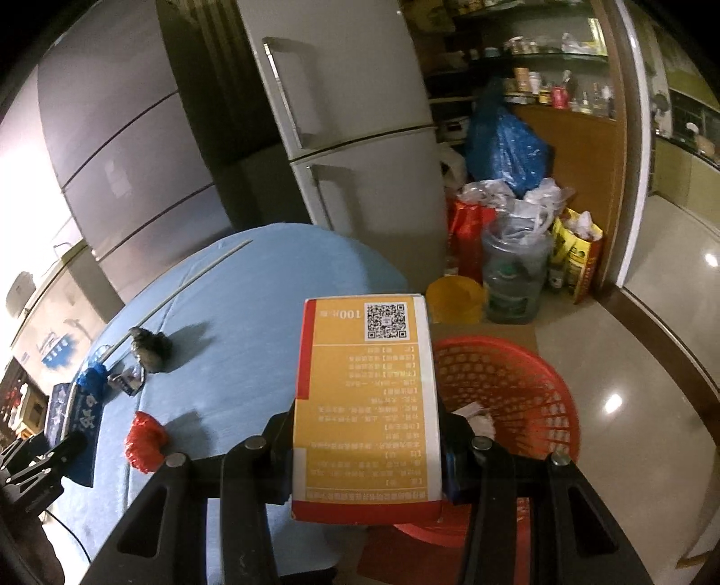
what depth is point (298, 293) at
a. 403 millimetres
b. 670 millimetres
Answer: a. 403 millimetres
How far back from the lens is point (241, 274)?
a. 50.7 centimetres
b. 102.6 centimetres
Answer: a. 50.7 centimetres
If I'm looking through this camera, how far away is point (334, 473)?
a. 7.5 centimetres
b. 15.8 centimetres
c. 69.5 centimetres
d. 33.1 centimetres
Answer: a. 7.5 centimetres
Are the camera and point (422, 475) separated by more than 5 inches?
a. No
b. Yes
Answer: a. No
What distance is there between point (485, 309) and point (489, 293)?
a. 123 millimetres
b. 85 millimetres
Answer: b. 85 millimetres
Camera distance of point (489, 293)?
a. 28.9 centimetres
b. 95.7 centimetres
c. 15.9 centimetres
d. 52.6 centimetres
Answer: b. 95.7 centimetres
